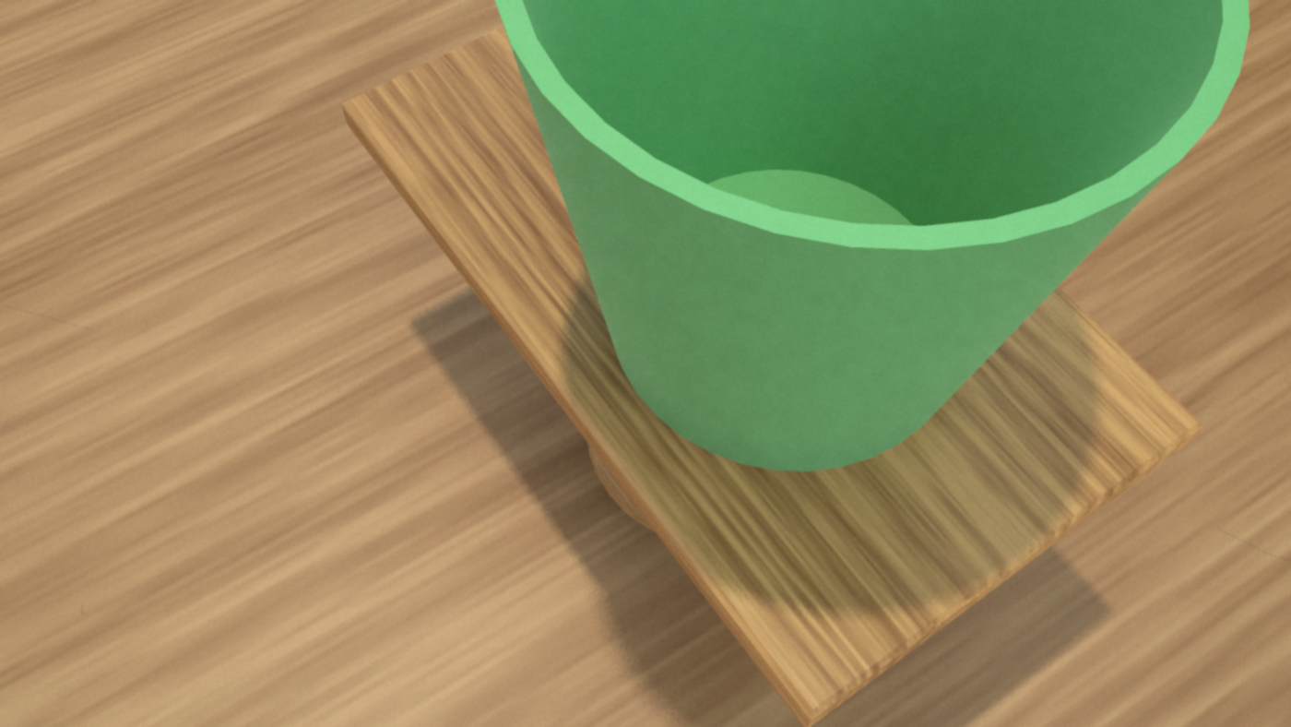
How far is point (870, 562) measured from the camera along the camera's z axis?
194mm

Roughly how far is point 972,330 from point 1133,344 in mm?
168

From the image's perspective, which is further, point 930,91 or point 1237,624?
point 1237,624

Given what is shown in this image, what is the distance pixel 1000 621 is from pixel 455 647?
117 mm

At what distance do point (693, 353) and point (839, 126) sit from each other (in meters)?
0.072

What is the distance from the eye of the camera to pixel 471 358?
29.5cm

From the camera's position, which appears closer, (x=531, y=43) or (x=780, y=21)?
(x=531, y=43)

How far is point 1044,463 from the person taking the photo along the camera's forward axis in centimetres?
20.3

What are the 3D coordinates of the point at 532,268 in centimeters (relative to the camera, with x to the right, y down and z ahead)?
(-2.0, -1.7, 22.1)

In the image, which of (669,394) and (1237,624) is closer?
(669,394)

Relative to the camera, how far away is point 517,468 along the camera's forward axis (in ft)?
0.920

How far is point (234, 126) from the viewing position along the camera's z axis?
12.97 inches

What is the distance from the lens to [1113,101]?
0.166 metres

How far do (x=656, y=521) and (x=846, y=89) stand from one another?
81 millimetres

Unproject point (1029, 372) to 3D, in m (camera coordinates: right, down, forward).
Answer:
(0.066, 0.002, 0.212)

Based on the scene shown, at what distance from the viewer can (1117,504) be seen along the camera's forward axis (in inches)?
10.97

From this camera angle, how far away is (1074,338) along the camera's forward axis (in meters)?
0.215
